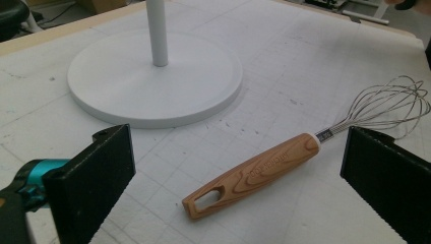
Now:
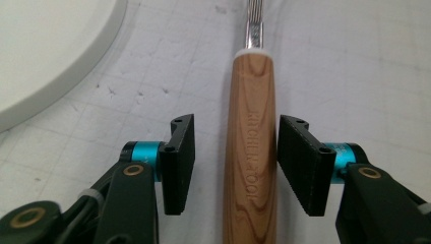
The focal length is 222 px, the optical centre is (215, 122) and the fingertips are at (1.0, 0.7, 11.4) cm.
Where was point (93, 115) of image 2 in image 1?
[216, 132]
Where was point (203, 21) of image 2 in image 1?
[282, 105]
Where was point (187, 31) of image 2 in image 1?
[272, 107]
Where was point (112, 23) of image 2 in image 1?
[234, 94]
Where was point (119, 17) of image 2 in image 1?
[236, 92]
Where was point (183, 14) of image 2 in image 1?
[271, 99]
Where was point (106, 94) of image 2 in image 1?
[224, 125]
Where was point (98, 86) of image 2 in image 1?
[220, 120]
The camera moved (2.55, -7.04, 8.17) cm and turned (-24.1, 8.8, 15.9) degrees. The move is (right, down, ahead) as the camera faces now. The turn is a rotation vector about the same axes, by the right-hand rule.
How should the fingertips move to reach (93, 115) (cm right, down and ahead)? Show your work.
Same point in image 1: (216, 132)
Lens distortion: small
Corrected for the turn = (216, 132) rotated by (24.1, -8.8, -15.9) degrees = (170, 39)
Parallax in x = 170 - 93 = 77 px
Pixels from centre = 170 - 215 = -45 px
Depth = (focal length × move right - pixels from centre × move ahead) / parallax = (222 × 2.55 - (-45) × 8.17) / 77 = (566.1 - (-367.65)) / 77 = 933.75 / 77 = 12.1 cm
Right of the camera ≈ -6.8 cm
Down from the camera ≈ -0.4 cm
Offset = (right, down, depth) - fingertips = (-6.8, -0.4, 12.1) - (1.0, 0.7, 11.4) = (-7.8, -1.1, 0.7) cm
Would the fingertips close on that exact spot? no
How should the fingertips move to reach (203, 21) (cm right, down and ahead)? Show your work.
Same point in image 1: (282, 105)
Lens distortion: small
Corrected for the turn = (282, 105) rotated by (24.1, -8.8, -15.9) degrees = (231, -11)
Parallax in y = -11 - 21 = -32 px
Pixels from centre = -11 - 122 = -133 px
Depth = (focal length × move down - pixels from centre × move ahead) / parallax = (222 × (-7.04) - (-133) × 8.17) / (-32) = (-1562.88 - (-1086.61)) / (-32) = -476.27 / (-32) = 14.9 cm
Right of the camera = (x - centre x) × depth / focal length = (203 - 215) × 14.9 / 222 = -0.8 cm
Down from the camera = (y - centre y) × depth / focal length = (21 - 122) × 14.9 / 222 = -6.8 cm
Offset = (right, down, depth) - fingertips = (-0.8, -6.8, 14.9) - (1.0, 0.7, 11.4) = (-1.8, -7.5, 3.5) cm
Would the fingertips close on that exact spot? no
